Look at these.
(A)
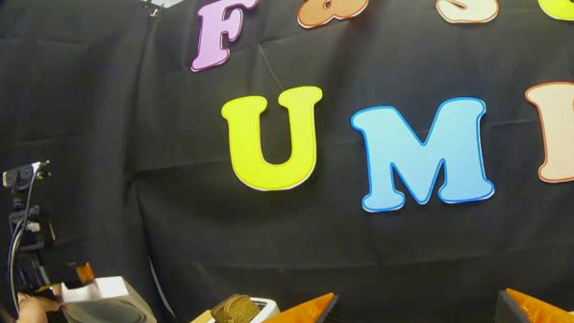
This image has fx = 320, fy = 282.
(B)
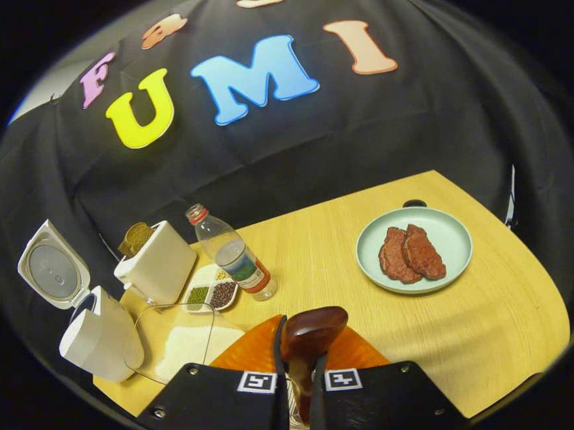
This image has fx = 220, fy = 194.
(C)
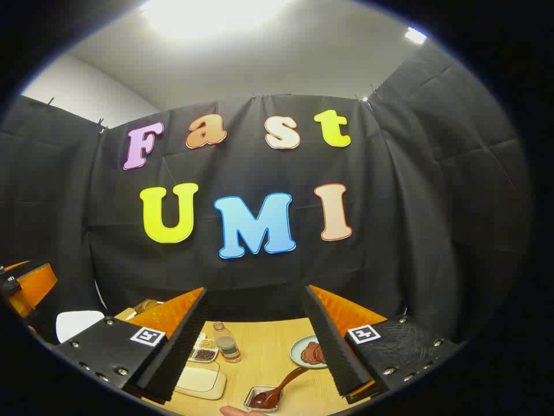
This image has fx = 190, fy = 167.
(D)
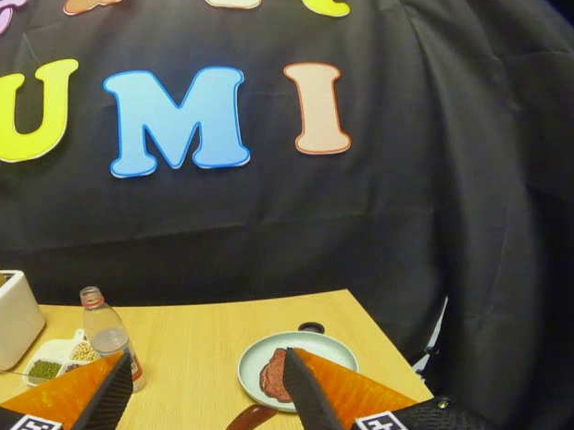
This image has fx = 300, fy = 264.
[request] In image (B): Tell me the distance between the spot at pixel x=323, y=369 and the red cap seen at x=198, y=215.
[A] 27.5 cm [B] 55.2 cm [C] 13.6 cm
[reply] [A]
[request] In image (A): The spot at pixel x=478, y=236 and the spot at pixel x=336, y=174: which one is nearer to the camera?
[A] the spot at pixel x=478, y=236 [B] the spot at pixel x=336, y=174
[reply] [A]
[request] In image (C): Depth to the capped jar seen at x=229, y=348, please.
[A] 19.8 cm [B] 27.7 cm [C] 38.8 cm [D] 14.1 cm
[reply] [C]
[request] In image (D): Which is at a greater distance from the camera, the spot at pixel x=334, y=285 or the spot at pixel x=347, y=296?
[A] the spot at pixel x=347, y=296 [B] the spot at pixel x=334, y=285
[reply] [B]
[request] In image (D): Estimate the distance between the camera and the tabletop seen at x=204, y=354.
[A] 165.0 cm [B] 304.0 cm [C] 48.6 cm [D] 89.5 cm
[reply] [C]
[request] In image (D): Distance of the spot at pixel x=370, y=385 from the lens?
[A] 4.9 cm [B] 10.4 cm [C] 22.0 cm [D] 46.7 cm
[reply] [B]
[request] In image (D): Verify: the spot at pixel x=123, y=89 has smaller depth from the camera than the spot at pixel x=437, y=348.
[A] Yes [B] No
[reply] [A]
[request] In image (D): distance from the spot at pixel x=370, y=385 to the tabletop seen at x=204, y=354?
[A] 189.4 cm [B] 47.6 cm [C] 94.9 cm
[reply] [B]
